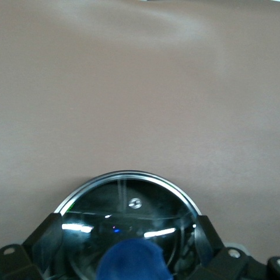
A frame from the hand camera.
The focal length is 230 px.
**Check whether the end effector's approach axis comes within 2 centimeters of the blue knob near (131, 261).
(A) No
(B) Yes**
(A) No

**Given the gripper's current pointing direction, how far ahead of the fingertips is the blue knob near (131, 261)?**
0.4 inches

